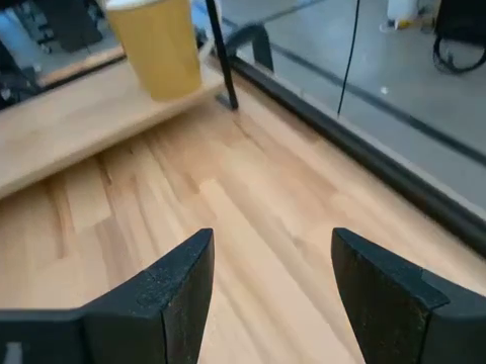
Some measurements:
[request] Before grasping the mug at 152,25, what lateral and vertical alignment move is needed?
[reply] 4.4 inches to the left; 3.6 inches up
[request] Project the fingertip-to-mug at 152,25 vector onto the approach axis: how long is it?
[reply] 11.6 inches
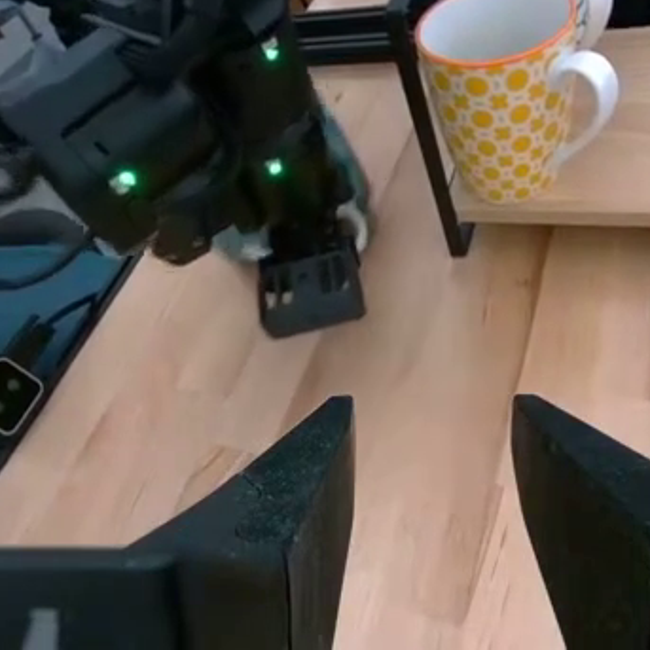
[request] Before grasping the white handle at 586,63, what lateral and vertical alignment move is needed?
[reply] 3.5 inches to the right; 2.5 inches up
[request] Project the fingertip-to-yellow-patterned mug vector onto the approach axis: how long is it?
[reply] 9.0 inches
